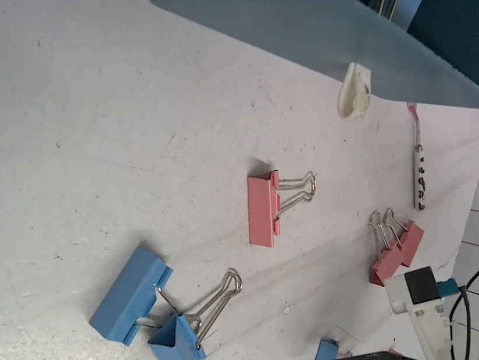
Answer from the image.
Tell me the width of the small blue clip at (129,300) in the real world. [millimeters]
27 mm

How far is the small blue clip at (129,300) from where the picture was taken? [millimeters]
229 mm

